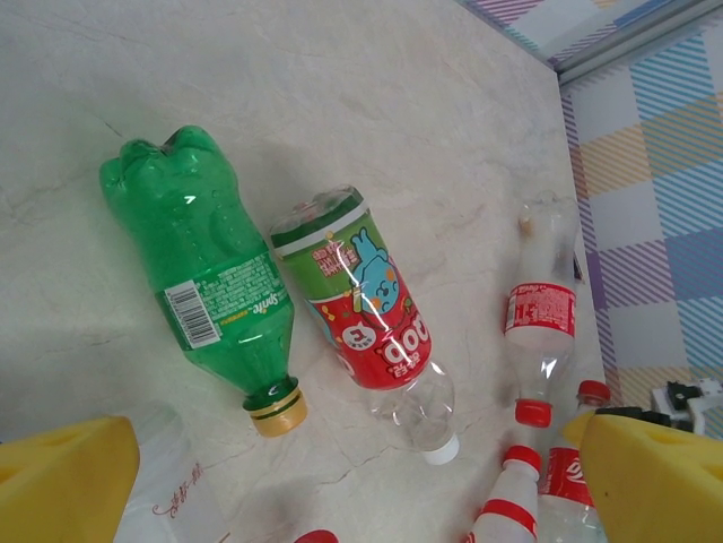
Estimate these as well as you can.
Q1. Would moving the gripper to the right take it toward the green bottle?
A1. no

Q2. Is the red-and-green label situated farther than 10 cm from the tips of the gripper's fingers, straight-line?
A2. yes

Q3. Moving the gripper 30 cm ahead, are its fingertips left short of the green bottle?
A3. no

